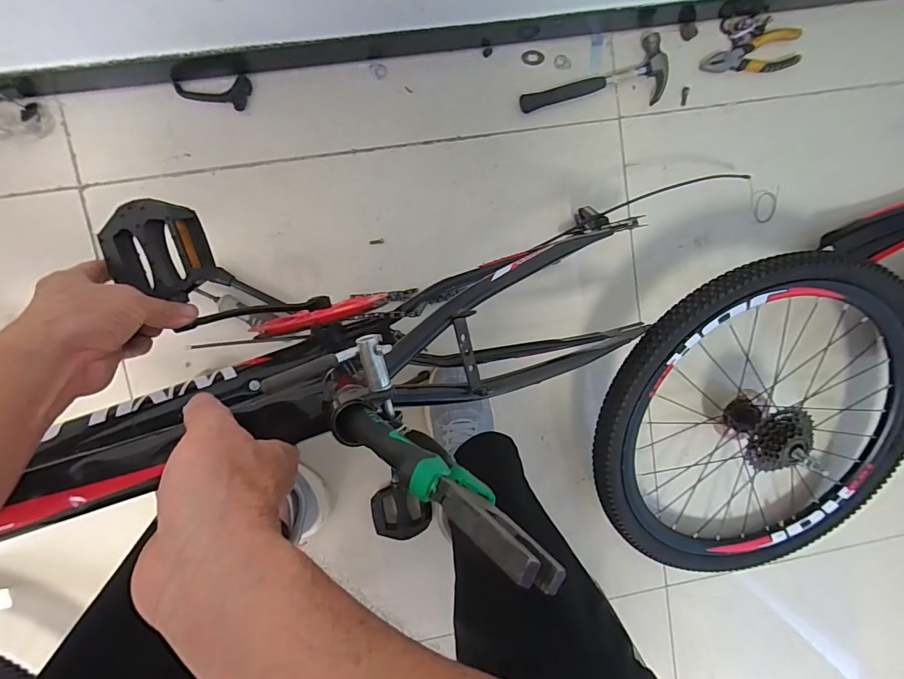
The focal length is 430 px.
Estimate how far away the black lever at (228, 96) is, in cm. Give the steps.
Edges: (174, 89), (252, 89)
Actual span parallel to the image plane ≈ 11.0 cm
Span in pixels = 252 - 174 = 78 px
Distance = focal length · actual span / span in pixels = 430 · 11.0 / 78 = 60.6 cm
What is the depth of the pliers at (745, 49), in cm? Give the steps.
Edges: (699, 69), (801, 32)
Actual span parallel to the image plane ≈ 16.4 cm
Span in pixels = √((801 - 699)² + (69 - 32)²) = 109 px
Distance = focal length · actual span / span in pixels = 430 · 16.4 / 109 = 64.7 cm
